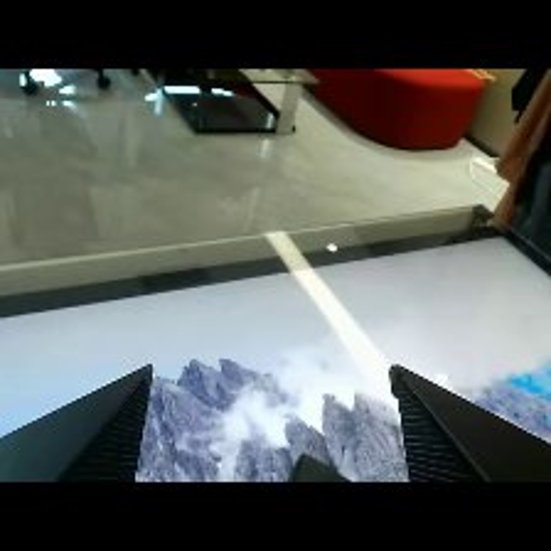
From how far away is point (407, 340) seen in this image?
0.930 metres

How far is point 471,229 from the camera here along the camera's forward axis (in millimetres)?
1222

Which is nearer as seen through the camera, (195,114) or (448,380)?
(448,380)

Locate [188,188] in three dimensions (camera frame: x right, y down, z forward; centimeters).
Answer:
(-13.9, -19.1, 117.1)

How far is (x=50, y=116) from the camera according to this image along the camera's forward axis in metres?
1.300

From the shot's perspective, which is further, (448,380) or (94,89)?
(94,89)

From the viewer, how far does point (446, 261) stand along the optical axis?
111.5 cm

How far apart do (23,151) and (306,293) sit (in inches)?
25.43

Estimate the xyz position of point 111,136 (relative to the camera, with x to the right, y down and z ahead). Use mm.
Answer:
(-317, -321, 1277)

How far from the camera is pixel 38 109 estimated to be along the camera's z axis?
1.317 metres

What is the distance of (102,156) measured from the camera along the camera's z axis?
121.2 centimetres

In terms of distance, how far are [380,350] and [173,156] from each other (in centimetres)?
63.1

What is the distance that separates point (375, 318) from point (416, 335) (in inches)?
2.79

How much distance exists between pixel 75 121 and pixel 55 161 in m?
0.179

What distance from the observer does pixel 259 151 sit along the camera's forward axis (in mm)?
1336

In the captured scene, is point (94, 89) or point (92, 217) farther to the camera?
point (94, 89)

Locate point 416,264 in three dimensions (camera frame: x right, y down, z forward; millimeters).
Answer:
(293, -38, 1094)

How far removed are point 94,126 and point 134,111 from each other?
4.84 inches

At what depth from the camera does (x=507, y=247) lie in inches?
46.94

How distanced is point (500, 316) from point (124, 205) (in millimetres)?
697

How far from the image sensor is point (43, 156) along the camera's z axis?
1.175 meters
